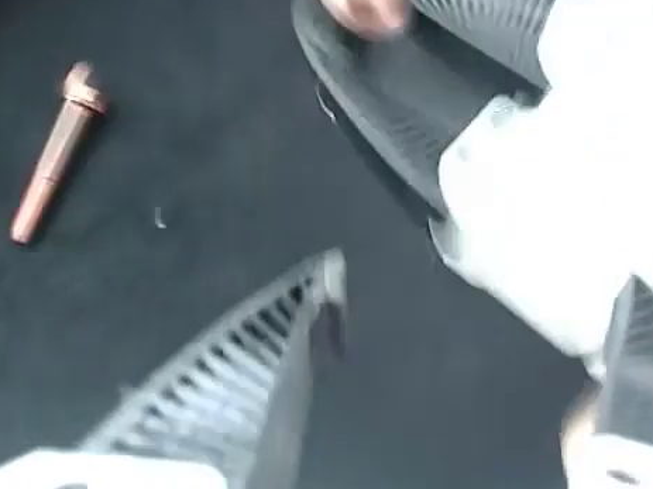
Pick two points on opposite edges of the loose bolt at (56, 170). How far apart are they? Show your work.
Real size ≈ 7.8 cm
Edges: (30, 242), (91, 78)
Apparent size = √((91 - 30)² + (242 - 78)²) = 175 px
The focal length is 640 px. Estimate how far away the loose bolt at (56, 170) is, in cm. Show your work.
Distance = focal length × real size / apparent size = 640 × 7.8 / 175 = 28.5 cm
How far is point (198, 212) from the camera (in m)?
0.288
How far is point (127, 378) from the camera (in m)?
0.267
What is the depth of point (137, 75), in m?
0.301
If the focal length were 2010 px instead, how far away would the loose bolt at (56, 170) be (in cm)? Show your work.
Distance = focal length × real size / apparent size = 2010 × 7.8 / 175 = 89.6 cm
